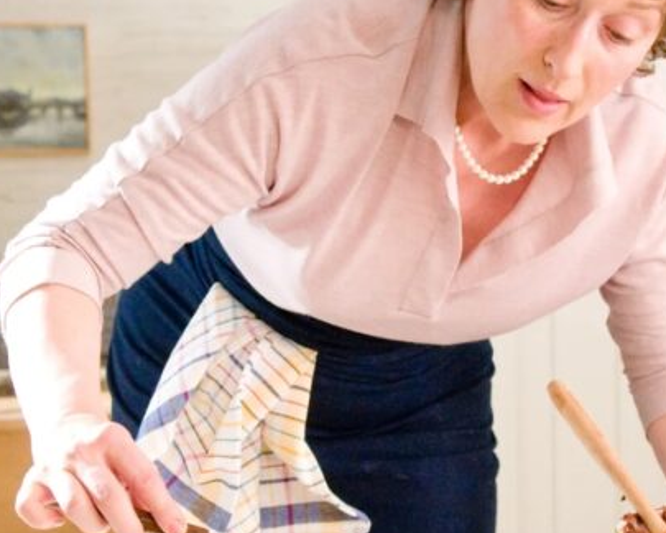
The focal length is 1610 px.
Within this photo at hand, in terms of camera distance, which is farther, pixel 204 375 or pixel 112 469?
pixel 204 375

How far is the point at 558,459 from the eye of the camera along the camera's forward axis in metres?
3.25

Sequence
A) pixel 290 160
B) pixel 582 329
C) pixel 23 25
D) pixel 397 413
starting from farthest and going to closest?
1. pixel 23 25
2. pixel 582 329
3. pixel 397 413
4. pixel 290 160

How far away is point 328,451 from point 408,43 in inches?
21.1

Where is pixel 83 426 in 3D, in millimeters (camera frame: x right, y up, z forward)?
(-192, -124, 1257)

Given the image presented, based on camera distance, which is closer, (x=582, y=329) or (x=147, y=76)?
(x=582, y=329)

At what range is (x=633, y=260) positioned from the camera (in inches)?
68.9

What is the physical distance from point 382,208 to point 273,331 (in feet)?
0.89

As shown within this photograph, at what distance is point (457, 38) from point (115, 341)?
701mm

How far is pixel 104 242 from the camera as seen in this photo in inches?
58.7

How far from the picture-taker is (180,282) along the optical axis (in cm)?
198

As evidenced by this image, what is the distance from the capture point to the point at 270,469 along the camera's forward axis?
1885 millimetres

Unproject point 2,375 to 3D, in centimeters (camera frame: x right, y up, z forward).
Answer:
(-114, -38, 564)

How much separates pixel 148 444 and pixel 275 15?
1.78 ft

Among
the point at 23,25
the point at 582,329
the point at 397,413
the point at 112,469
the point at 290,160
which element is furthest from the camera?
the point at 23,25

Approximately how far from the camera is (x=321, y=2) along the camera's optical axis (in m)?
1.61

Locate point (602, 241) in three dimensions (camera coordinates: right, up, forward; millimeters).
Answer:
(288, 27, 1709)

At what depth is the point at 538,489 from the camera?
3.26 m

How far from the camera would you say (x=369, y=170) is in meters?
1.64

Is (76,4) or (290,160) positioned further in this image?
(76,4)

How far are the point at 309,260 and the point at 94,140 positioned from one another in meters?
5.13

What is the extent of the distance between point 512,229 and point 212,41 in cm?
514

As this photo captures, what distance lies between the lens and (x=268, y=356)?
5.96 feet
